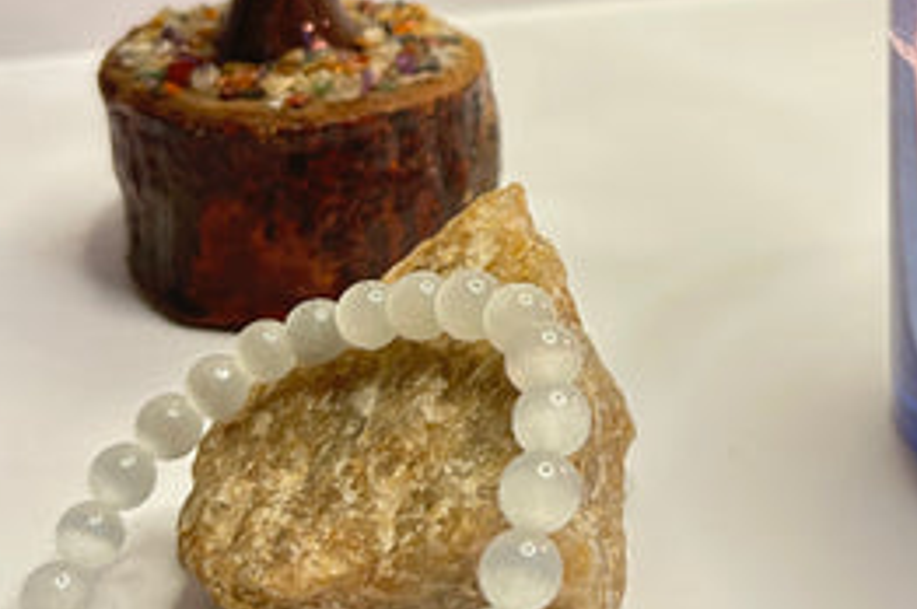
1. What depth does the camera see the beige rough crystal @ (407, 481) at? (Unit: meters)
~0.299 meters
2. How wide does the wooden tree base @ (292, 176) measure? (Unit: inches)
~2.1 inches
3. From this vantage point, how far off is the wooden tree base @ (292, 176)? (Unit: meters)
~0.363 meters
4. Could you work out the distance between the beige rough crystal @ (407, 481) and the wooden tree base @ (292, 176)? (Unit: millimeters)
~76 millimeters
